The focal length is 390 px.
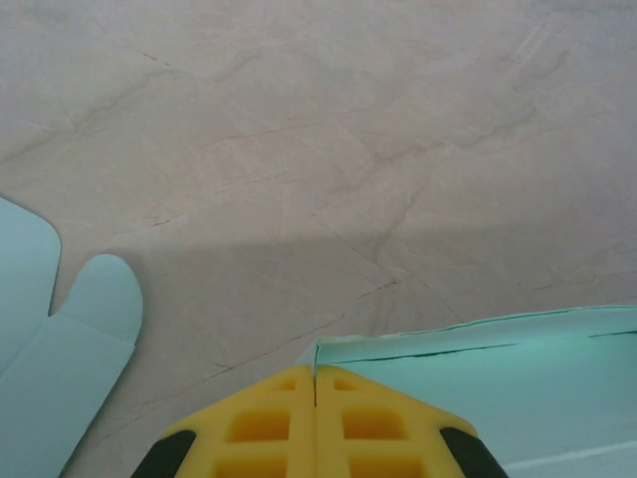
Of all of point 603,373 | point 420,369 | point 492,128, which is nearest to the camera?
point 420,369

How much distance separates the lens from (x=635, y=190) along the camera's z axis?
28.9 centimetres

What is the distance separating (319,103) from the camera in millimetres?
256

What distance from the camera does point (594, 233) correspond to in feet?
0.859

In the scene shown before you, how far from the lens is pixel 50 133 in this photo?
0.672ft

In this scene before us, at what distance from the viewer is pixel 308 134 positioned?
24.2cm

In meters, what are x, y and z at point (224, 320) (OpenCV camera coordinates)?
(-0.042, 0.038, 0.185)

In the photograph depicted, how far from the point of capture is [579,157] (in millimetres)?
291

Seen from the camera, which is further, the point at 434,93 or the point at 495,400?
the point at 434,93

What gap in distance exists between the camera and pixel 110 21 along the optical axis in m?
0.246

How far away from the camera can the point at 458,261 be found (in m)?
0.228

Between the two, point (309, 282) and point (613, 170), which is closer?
point (309, 282)

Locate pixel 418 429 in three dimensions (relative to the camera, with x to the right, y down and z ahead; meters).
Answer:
(0.017, 0.031, 0.063)

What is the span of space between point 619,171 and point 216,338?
316mm

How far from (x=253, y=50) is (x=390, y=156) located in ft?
0.386

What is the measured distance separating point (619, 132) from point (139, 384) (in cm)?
38.6

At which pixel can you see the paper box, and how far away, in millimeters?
(498, 383), 116 millimeters

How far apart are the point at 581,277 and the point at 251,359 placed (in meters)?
0.210
